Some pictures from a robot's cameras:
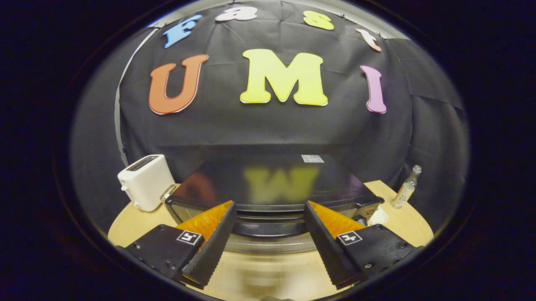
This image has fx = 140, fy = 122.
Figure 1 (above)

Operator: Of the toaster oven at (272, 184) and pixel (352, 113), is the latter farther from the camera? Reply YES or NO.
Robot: YES.
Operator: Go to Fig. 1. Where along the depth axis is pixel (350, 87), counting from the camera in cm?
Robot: 46.2
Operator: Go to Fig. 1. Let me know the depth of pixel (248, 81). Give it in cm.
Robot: 43.8
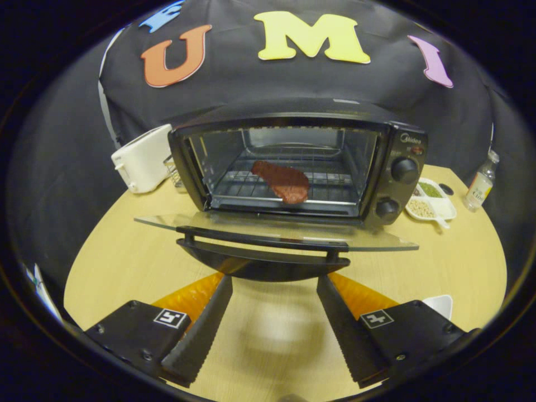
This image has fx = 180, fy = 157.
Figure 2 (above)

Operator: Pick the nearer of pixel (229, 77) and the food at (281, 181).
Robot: food at (281, 181)
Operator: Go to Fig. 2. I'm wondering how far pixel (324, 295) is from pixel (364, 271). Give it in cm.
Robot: 13.7
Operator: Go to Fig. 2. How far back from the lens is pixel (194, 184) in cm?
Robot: 27.1
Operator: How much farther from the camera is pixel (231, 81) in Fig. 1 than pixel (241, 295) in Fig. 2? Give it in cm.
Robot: 22.5
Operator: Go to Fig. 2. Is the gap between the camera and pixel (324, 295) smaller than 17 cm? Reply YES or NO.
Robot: YES.
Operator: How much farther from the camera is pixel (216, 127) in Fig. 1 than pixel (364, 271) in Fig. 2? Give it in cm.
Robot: 25.5
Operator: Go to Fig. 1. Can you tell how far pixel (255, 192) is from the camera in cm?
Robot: 18.5
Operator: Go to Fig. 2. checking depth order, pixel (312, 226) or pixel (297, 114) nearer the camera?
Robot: pixel (297, 114)
